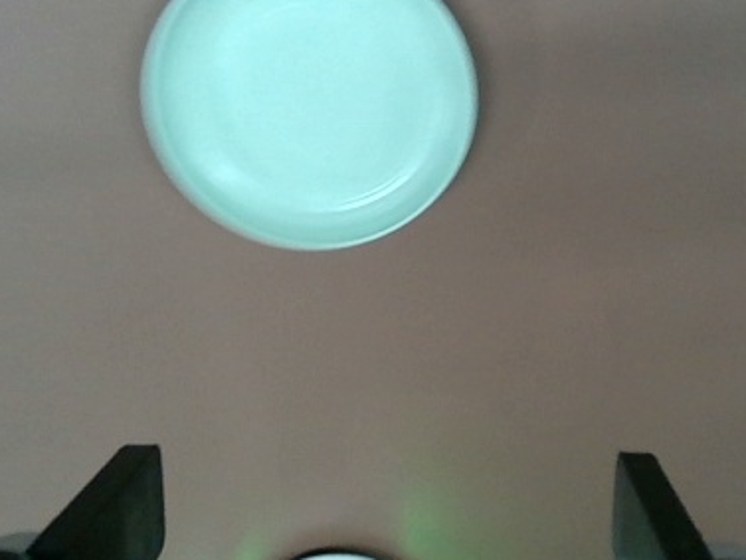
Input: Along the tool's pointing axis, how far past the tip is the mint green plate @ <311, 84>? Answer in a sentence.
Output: Moving straight along its axis, the tool tip reaches the level of the mint green plate @ <311, 84> after 33.3 centimeters.
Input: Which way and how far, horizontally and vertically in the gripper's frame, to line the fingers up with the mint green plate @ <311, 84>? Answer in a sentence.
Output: The in-plane displacement from the gripper axis to the mint green plate @ <311, 84> amounts to 7.1 centimeters to the left and 10.7 centimeters up.
